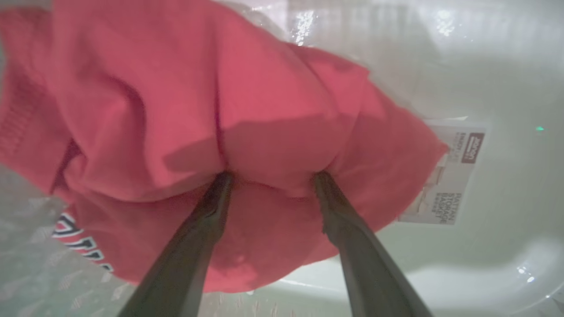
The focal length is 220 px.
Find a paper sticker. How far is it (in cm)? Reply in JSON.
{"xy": [453, 176], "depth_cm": 11.9}
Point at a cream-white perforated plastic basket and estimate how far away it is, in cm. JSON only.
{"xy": [507, 220], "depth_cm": 11.7}
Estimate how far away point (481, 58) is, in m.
0.095
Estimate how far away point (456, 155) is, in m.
0.115
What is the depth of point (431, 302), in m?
0.150
